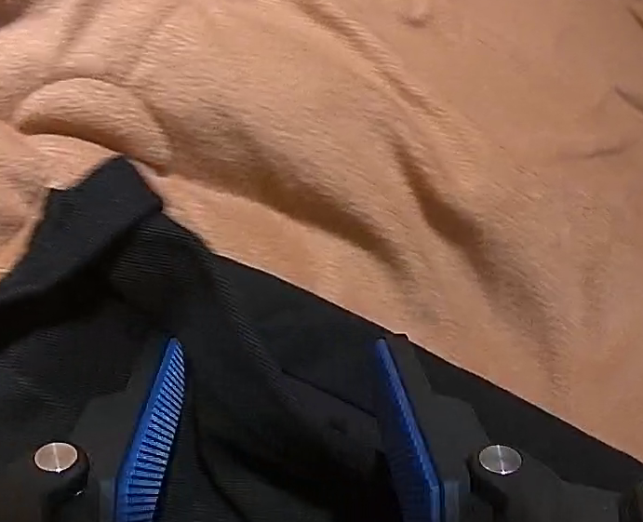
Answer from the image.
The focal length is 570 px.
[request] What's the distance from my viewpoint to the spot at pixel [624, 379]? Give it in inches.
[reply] 8.1 inches
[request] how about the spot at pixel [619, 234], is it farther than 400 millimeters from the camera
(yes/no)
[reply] No
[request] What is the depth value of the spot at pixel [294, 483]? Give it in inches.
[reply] 5.0 inches
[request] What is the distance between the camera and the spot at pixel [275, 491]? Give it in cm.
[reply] 12.8 centimeters
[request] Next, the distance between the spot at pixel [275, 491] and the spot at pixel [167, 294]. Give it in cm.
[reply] 5.3 centimeters
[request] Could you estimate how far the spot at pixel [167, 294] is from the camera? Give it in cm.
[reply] 12.2 centimeters
